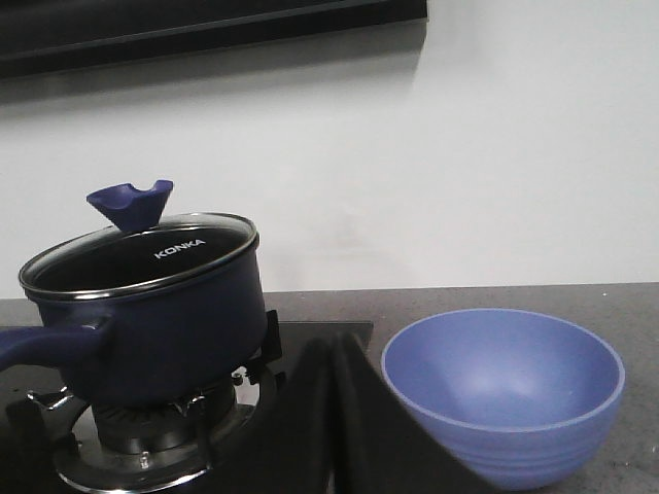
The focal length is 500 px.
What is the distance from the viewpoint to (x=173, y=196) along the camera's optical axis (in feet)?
2.157

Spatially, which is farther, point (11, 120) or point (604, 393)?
point (11, 120)

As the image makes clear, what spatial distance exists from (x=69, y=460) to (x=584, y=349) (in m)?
0.377

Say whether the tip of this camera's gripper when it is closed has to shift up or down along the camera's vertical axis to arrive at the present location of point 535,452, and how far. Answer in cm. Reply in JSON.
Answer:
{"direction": "down", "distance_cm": 8.4}

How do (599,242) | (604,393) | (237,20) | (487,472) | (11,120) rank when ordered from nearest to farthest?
(487,472) → (604,393) → (237,20) → (599,242) → (11,120)

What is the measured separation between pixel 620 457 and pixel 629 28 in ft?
1.306

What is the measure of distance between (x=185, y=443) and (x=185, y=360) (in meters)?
0.076

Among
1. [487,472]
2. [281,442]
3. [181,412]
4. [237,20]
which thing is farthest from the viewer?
[237,20]

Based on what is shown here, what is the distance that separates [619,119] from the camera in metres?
0.524

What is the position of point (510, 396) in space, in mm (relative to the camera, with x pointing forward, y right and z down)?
(365, 127, 116)

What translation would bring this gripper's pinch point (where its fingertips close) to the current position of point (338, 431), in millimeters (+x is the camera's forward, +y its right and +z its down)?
(-26, 0, 3)

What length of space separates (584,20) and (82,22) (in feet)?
1.713

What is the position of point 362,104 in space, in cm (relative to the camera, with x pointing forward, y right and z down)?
(57.1, 3.3, -14.9)

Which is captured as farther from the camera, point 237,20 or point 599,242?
point 599,242

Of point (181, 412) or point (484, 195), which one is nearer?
point (181, 412)

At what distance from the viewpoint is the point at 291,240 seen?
0.644 m

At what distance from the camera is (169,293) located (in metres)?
0.325

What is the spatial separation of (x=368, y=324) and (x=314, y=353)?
450mm

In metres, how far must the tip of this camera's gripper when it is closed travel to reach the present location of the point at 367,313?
0.469

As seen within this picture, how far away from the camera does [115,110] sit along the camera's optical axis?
63.6 cm

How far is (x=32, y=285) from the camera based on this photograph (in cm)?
33.2

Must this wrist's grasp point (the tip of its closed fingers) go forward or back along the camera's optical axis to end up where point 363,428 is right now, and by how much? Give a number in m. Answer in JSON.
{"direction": "back", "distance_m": 0.041}

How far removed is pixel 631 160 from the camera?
0.533 metres

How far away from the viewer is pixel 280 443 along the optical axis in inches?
2.85

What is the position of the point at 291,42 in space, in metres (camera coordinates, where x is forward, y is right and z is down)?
(0.564, -0.047, -0.216)

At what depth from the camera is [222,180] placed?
635 mm

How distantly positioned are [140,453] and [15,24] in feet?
1.615
